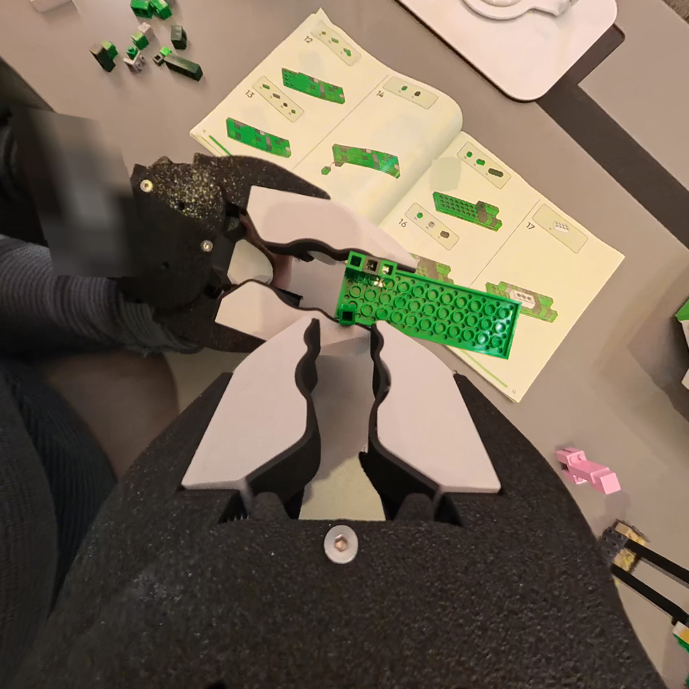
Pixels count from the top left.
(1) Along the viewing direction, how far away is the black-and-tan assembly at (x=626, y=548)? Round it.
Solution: Roughly 23 centimetres
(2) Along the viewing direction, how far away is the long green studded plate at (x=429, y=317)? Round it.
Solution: Roughly 15 centimetres
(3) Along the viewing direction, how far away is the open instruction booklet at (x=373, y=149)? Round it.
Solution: Roughly 26 centimetres
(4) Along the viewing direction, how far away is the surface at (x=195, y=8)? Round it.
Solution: Roughly 29 centimetres
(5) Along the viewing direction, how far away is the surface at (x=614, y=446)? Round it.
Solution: Roughly 26 centimetres
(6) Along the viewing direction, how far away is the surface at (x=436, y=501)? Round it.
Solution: Roughly 6 centimetres
